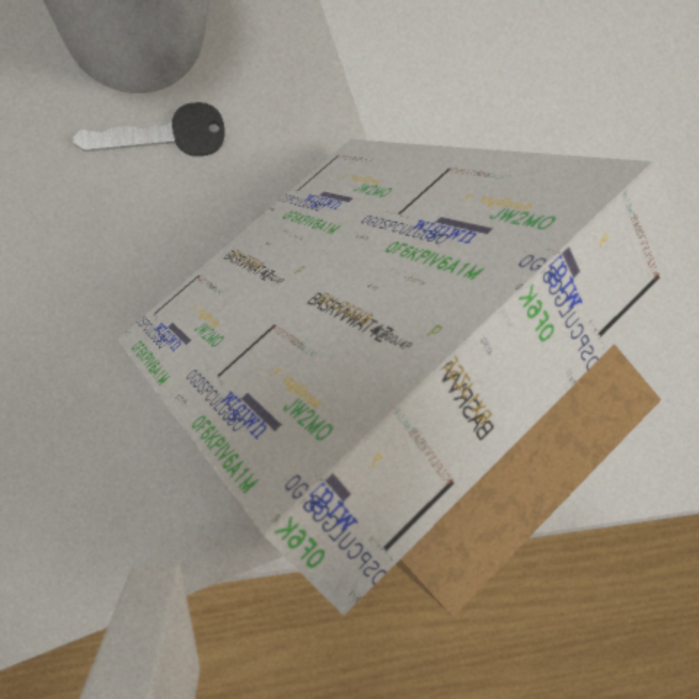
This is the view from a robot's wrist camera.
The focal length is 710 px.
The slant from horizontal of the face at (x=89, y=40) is 88°.
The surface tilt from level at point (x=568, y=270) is 26°.
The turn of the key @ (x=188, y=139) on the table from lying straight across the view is 9°.
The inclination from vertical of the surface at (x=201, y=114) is 90°.
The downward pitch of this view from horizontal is 77°.
